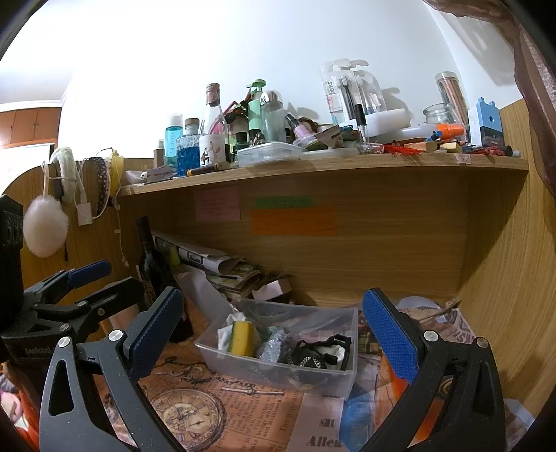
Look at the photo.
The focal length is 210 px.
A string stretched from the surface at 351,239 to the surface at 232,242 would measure 11.9 inches.
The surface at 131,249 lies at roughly 17.8 inches from the camera.
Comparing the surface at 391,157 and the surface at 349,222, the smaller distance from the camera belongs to the surface at 391,157.
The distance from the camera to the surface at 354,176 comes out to 16.1 inches.
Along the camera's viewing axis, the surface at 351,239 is 17.5 inches out.
